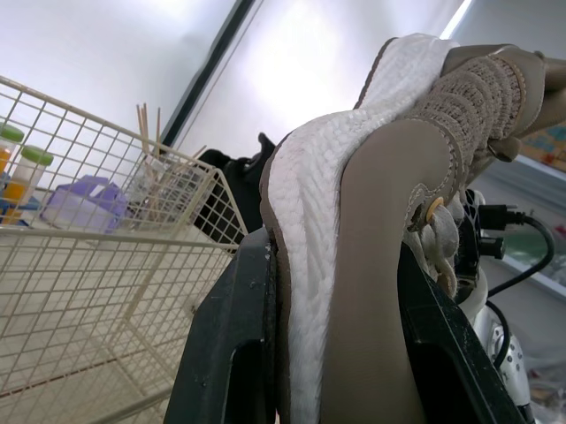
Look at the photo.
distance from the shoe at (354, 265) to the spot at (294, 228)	0.5 inches
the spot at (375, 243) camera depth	2.6 inches
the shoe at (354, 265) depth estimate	2.5 inches
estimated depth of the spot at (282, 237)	2.7 inches
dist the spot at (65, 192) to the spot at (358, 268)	23.8 inches
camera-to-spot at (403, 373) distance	2.3 inches
